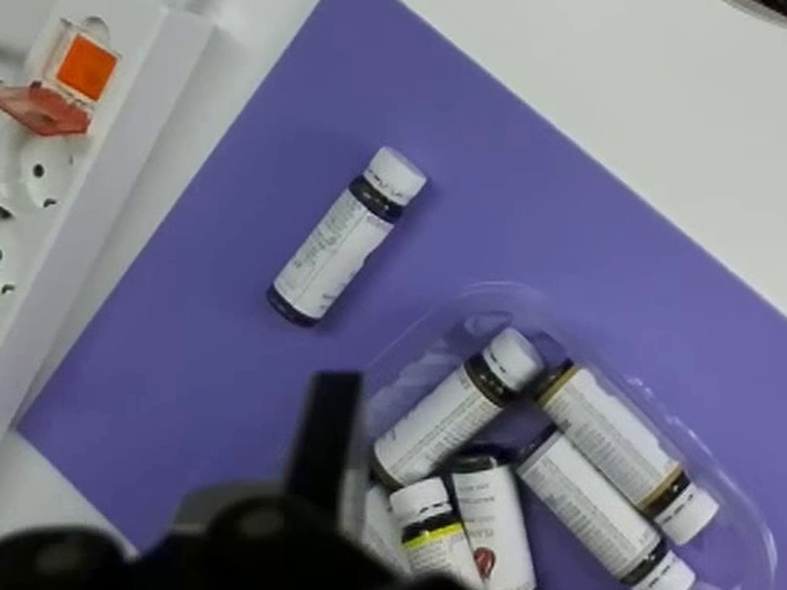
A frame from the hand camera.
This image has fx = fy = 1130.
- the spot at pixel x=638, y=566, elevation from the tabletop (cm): 2.8
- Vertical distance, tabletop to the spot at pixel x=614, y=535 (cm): 3.0
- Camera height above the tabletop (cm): 43.7
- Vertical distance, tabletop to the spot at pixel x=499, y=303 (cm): 0.0
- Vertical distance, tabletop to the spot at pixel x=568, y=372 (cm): 2.6
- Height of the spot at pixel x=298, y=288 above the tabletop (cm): 2.5
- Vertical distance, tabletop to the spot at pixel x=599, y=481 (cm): 2.7
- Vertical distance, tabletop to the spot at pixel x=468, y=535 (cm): 2.6
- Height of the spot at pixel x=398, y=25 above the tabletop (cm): 0.0
